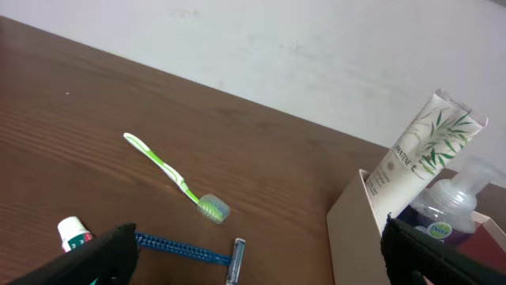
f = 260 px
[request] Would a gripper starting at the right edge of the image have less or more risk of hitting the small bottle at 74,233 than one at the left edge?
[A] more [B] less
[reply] [B] less
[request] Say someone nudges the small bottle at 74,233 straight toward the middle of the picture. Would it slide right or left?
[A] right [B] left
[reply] [A] right
